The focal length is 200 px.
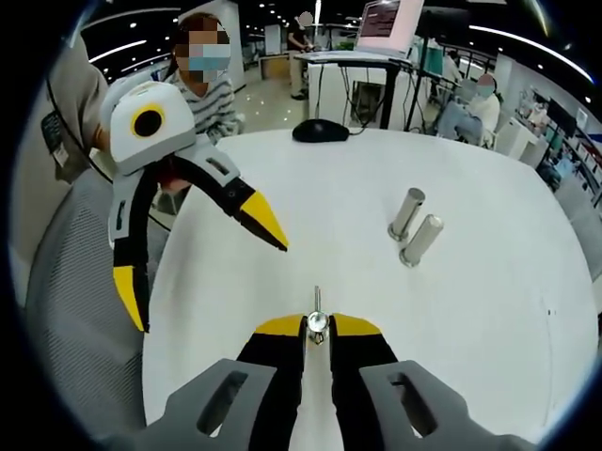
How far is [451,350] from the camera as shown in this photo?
0.134m

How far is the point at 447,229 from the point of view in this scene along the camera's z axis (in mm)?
226

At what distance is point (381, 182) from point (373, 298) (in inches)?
6.98

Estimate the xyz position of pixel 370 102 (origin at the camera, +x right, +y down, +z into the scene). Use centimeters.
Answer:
(72.4, -156.2, 204.2)

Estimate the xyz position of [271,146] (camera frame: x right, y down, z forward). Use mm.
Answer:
(-77, -159, 355)

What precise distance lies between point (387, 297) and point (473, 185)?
0.309 m

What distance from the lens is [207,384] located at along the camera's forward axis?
0.044 metres

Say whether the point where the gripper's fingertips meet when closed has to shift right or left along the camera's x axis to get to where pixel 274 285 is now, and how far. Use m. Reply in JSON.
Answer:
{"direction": "left", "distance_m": 0.041}

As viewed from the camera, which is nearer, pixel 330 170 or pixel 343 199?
pixel 343 199

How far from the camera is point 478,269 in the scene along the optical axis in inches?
7.35

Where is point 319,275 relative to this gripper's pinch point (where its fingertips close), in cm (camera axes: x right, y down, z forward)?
(0.4, -1.5, 7.0)

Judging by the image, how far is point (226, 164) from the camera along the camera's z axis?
0.151m

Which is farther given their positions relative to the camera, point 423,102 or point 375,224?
point 423,102

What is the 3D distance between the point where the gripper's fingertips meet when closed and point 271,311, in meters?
0.064

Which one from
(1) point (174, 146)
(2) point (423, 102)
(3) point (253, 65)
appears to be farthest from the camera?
(3) point (253, 65)

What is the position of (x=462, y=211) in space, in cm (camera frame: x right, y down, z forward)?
(23.6, -2.7, 24.7)

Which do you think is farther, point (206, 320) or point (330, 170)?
point (330, 170)

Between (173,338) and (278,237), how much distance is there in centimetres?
16.1

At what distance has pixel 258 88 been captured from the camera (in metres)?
3.613

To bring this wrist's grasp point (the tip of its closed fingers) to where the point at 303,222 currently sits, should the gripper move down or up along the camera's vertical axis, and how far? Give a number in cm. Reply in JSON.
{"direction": "up", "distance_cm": 7.0}

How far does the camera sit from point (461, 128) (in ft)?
4.178

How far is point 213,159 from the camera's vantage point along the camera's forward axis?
0.149 metres

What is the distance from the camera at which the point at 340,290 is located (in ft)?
0.605

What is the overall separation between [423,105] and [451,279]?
2.108 metres

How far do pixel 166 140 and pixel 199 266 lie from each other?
14.3 cm

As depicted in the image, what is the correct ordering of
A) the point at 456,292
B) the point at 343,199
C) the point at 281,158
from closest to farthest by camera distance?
1. the point at 456,292
2. the point at 343,199
3. the point at 281,158

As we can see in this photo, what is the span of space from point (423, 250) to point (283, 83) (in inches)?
199.12
